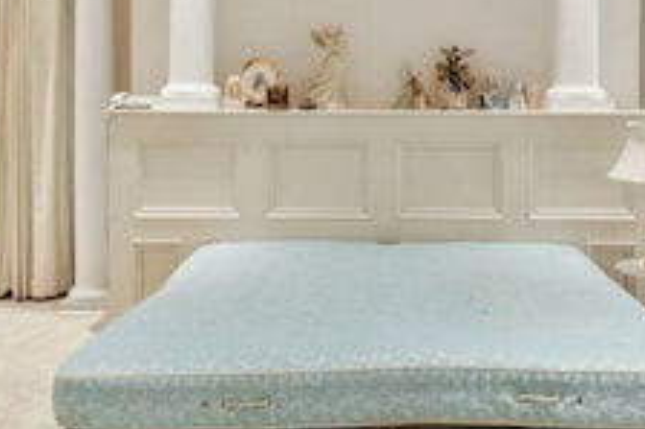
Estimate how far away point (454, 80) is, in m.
4.621
